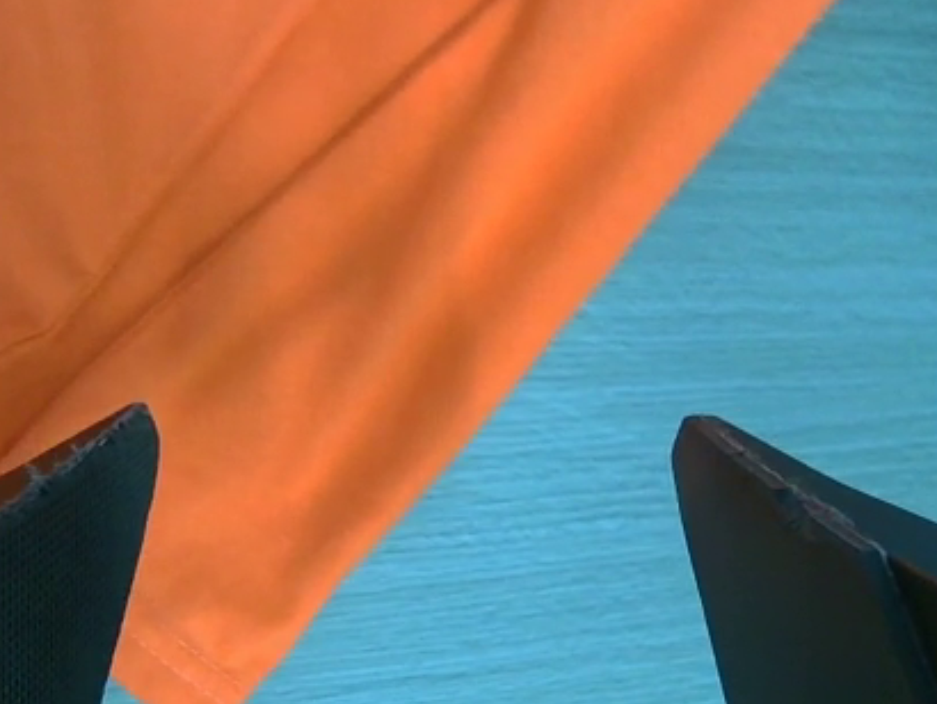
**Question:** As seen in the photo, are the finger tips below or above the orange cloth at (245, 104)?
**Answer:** below

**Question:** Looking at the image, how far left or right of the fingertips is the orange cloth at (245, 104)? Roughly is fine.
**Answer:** left by 5 centimetres

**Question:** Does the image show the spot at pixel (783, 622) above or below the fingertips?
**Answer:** below

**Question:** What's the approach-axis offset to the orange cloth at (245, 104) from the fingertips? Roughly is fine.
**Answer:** approximately 11 centimetres

